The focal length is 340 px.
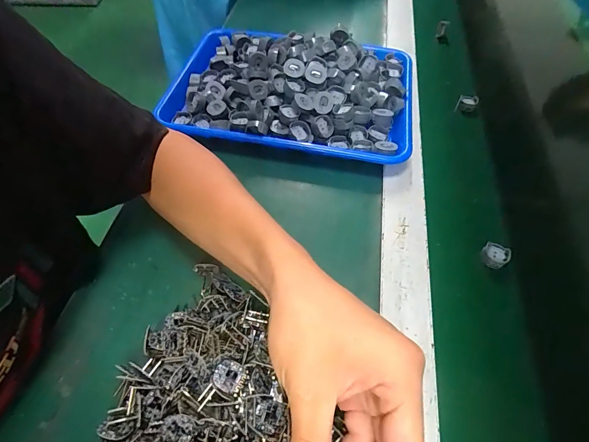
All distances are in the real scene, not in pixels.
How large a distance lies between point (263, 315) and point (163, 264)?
119 mm

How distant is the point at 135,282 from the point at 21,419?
0.436ft

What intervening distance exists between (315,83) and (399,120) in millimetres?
122

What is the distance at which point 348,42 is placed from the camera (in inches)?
20.00

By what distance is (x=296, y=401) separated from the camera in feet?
0.55

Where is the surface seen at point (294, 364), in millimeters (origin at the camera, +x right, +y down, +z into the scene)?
(0, 72, 172)

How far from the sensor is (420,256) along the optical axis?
0.37m

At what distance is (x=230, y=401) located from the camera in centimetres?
26.1

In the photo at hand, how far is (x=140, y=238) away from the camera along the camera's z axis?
37.4cm

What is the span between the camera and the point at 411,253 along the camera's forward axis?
36.8 cm

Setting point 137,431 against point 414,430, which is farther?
point 137,431

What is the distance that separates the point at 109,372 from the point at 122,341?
0.03 meters

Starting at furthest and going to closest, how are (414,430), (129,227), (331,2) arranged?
(331,2), (129,227), (414,430)

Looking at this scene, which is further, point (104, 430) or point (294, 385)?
point (104, 430)

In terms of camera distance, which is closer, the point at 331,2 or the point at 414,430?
the point at 414,430

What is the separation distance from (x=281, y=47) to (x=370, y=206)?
0.934 ft

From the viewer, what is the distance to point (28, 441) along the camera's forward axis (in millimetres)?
265

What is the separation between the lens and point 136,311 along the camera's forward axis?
0.33 meters

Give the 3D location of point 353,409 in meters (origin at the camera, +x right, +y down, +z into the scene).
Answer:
(0.034, 0.108, 0.197)

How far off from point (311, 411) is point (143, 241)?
0.28 m

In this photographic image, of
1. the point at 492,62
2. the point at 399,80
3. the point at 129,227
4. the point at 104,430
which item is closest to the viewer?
the point at 104,430

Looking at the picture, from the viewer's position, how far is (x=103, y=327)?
31.7 centimetres

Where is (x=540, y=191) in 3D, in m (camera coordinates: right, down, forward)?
(0.547, -0.064, 0.764)
